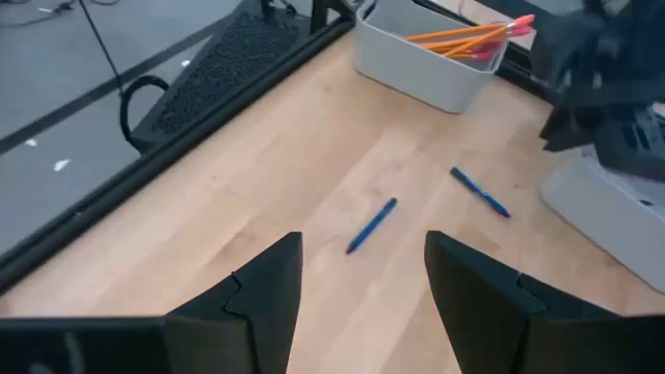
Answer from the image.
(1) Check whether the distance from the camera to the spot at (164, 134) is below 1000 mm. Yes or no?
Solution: yes
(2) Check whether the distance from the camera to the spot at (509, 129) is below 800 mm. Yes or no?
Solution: yes
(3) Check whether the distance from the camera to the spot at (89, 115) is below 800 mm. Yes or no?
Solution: no
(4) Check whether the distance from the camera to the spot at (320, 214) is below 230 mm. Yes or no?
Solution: no
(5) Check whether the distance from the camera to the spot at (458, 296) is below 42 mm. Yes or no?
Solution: no
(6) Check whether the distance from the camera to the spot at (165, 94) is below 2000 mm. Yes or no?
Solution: yes
